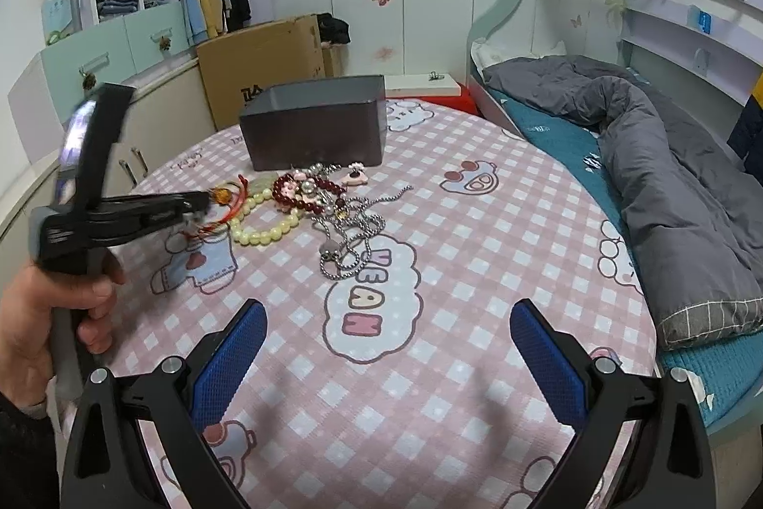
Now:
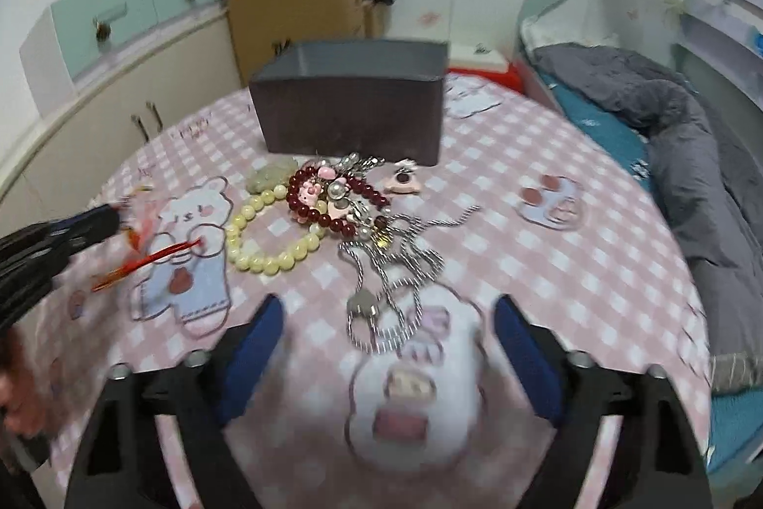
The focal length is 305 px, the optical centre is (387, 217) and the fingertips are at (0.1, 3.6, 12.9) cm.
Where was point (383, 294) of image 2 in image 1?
[344, 245]
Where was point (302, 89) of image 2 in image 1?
[277, 119]
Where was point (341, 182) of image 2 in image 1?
[311, 181]
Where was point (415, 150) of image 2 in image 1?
[362, 155]
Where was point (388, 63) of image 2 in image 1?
[338, 94]
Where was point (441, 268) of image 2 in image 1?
[383, 225]
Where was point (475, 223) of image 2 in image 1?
[408, 197]
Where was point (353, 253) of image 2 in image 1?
[322, 224]
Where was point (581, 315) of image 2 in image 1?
[495, 247]
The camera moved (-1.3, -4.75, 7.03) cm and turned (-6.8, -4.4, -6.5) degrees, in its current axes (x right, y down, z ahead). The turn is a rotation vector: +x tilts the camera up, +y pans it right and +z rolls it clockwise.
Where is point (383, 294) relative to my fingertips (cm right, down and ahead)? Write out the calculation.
Match in image 1: (344, 245)
Lens distortion: small
Without the rotation = (344, 245) rotated by (6.8, 4.4, 6.5) degrees = (367, 205)
Shift in y = 205 - 294 = -89 px
Pixels from centre = 205 - 217 = -12 px
Depth = (focal length × move down - pixels from centre × move ahead) / shift = (305 × (-4.75) - (-12) × 7.03) / (-89) = (-1448.75 - (-84.36)) / (-89) = -1364.39 / (-89) = 15.3 cm
Right of the camera = (x - centre x) × depth / focal length = (383 - 387) × 15.3 / 305 = -0.2 cm
Down from the camera = (y - centre y) × depth / focal length = (294 - 217) × 15.3 / 305 = 3.9 cm
Offset = (right, down, depth) - fingertips = (-0.2, 3.9, 15.3) - (0.1, 3.6, 12.9) = (-0.3, 0.3, 2.4) cm
Would the fingertips close on that exact spot? no
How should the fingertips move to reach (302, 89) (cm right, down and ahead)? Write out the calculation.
Match in image 1: (277, 119)
Lens distortion: too large to triangulate
Depth ≈ 18.8 cm
Right of the camera ≈ -5.8 cm
Down from the camera ≈ -8.7 cm
Offset = (right, down, depth) - fingertips = (-5.8, -8.7, 18.8) - (0.1, 3.6, 12.9) = (-5.9, -12.3, 5.9) cm
Would the fingertips close on that exact spot? no
